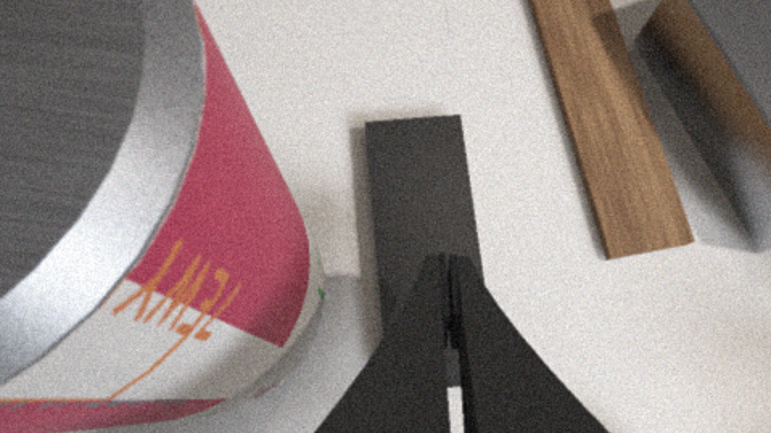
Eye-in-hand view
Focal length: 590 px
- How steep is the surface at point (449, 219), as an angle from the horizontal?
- 0 deg
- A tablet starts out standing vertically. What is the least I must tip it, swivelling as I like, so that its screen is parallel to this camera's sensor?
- 73 deg
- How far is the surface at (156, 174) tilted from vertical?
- 45 deg
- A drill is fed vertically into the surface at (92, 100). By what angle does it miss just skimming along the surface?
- 90 deg
